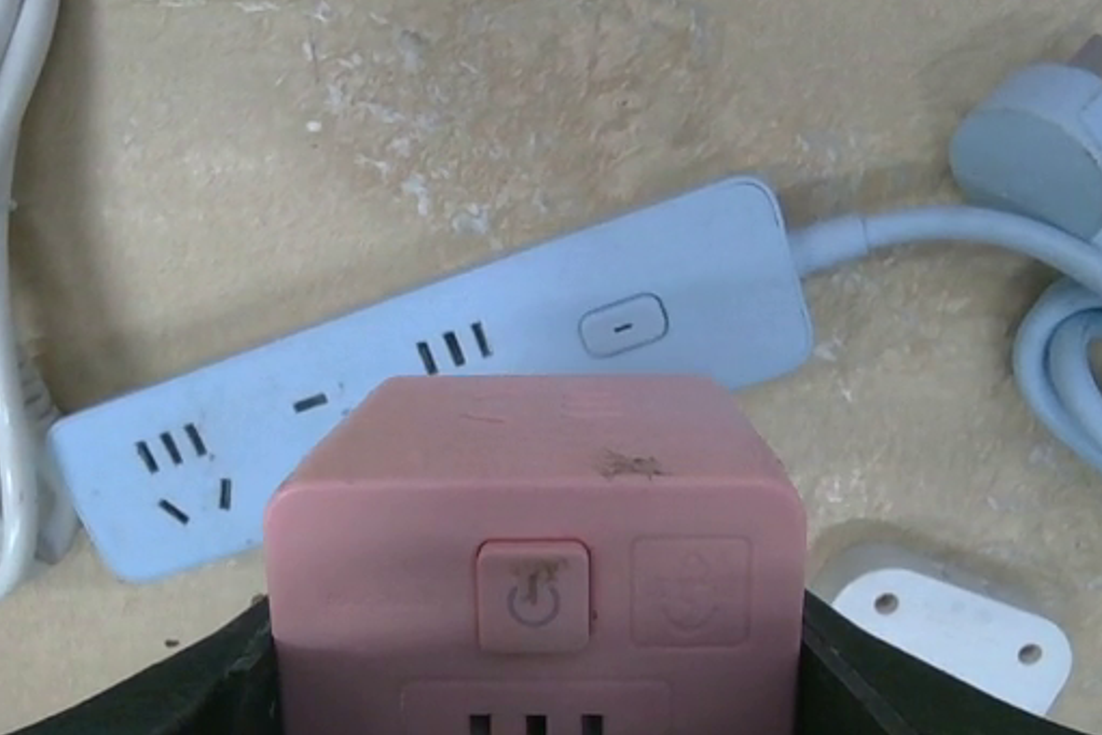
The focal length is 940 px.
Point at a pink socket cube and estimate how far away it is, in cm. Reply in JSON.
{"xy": [535, 529], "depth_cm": 9.8}
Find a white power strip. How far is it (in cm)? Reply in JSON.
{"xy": [656, 292], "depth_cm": 19.9}
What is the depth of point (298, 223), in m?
0.223
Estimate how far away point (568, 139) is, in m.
0.215
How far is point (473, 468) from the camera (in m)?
0.103
